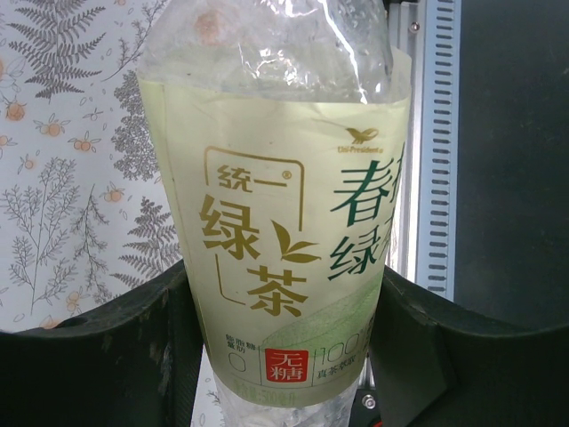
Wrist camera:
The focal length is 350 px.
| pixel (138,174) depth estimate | 0.353 m |
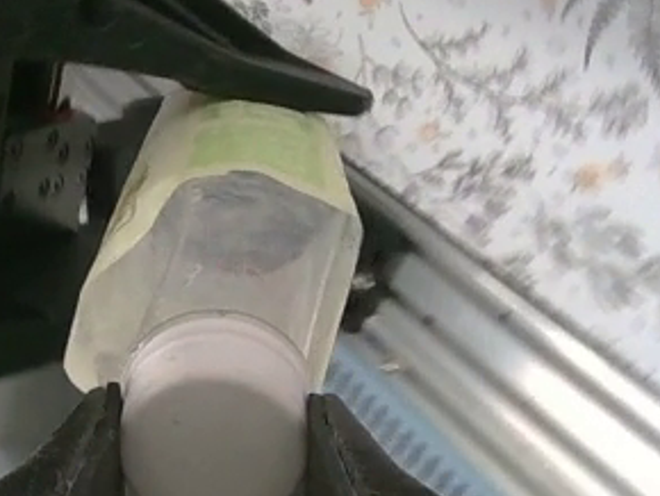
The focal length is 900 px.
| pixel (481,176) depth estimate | 0.479 m |
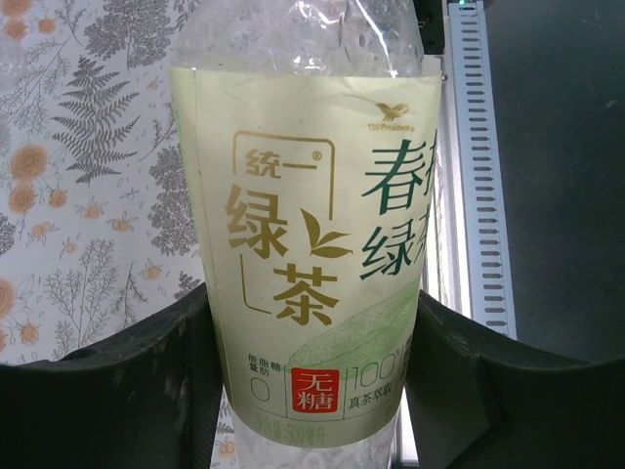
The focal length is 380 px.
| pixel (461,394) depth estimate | 0.076 m |
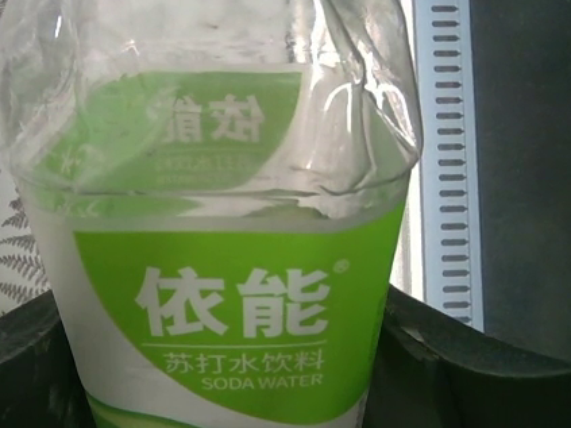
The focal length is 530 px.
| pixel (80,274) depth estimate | 0.068 m |
